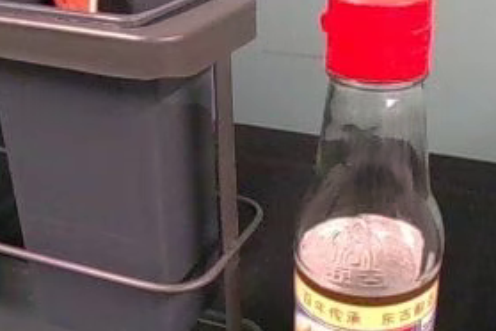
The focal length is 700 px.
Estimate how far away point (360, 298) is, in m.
0.202
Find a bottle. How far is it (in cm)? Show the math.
Location: (370, 225)
Edge pixels: (297, 234), (441, 234)
Apparent size = 441 - 297 = 144 px
Actual size ~ 4.2 cm
Distance from the camera = focal length * actual size / apparent size = 700 * 4.2 / 144 = 20.4 cm
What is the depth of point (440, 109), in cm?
79.5
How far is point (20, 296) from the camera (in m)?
0.318
